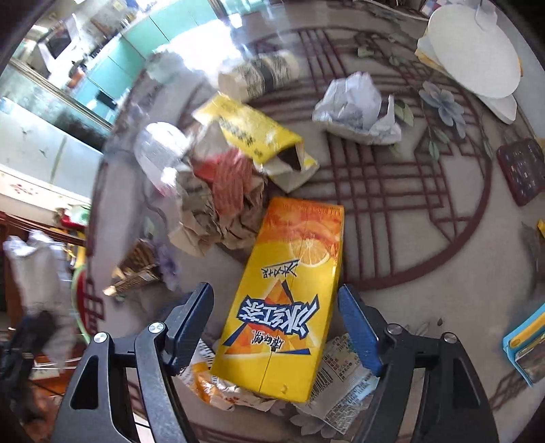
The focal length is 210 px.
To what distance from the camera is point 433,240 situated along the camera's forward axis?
159 mm

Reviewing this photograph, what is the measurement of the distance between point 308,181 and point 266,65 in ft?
0.501

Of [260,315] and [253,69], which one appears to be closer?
[260,315]

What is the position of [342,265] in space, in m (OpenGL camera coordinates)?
(0.062, -0.031, -0.178)

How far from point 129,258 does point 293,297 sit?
21.3cm

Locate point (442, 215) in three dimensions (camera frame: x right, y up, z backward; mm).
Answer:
(170, 16, -159)

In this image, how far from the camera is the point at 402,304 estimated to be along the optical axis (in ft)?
0.518

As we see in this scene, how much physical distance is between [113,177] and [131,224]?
5.01 inches

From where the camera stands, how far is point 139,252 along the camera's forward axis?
0.703ft

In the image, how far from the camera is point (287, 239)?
0.143m

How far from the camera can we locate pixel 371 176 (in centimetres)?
18.5

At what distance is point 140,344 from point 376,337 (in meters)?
0.096

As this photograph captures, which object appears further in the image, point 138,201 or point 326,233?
point 138,201

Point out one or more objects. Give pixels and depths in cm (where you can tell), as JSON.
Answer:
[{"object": "yellow box", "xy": [252, 133], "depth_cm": 16.1}, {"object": "brown patterned box", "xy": [136, 269], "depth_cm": 21.5}, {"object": "paper cup", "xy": [262, 75], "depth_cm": 19.5}, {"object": "orange juice carton", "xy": [286, 290], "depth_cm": 12.5}, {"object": "crumpled brown paper bag", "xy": [221, 204]}, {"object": "plastic bottle", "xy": [160, 150], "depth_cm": 18.1}]

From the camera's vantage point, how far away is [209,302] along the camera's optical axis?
0.367 feet

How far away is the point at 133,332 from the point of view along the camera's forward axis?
225mm

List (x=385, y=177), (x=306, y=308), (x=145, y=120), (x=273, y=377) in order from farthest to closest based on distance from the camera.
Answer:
1. (x=145, y=120)
2. (x=385, y=177)
3. (x=306, y=308)
4. (x=273, y=377)

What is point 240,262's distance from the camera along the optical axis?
202 millimetres
